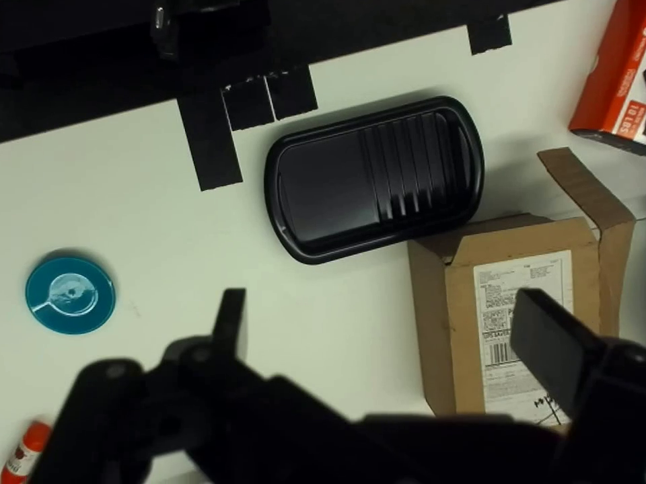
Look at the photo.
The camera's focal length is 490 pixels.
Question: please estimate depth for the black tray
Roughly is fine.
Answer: ~579mm

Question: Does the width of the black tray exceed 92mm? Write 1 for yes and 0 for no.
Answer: 1

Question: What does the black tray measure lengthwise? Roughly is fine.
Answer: ~259mm

